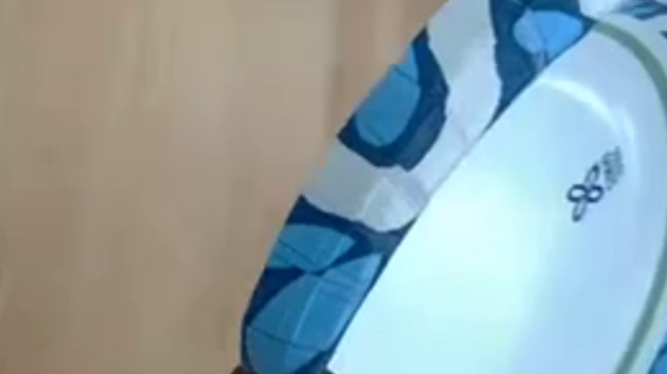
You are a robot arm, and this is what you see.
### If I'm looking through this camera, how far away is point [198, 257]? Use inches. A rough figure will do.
Its depth is about 11in.

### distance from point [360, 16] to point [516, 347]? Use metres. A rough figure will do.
0.24m or so.

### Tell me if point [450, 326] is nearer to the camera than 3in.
No.

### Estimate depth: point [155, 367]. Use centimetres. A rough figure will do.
26cm or so.

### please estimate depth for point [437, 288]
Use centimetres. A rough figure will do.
Maybe 14cm.

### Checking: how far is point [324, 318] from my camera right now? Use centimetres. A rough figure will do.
Somewhere near 9cm.

